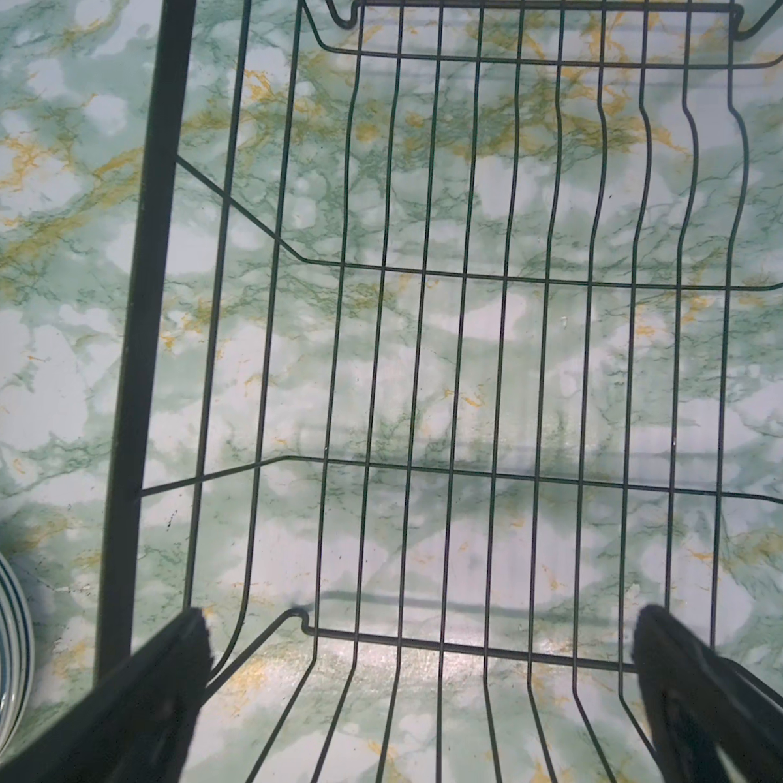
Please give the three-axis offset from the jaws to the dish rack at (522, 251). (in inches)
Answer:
right: 2.9 inches / up: 1.2 inches / forward: 9.3 inches
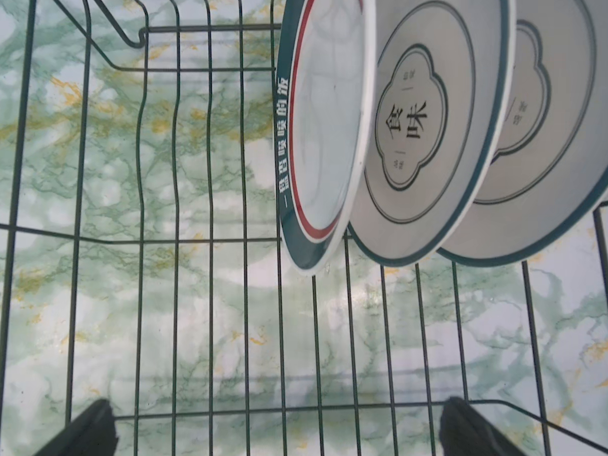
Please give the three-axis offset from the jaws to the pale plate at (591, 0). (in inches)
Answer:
right: 5.3 inches / up: 4.1 inches / forward: 4.1 inches
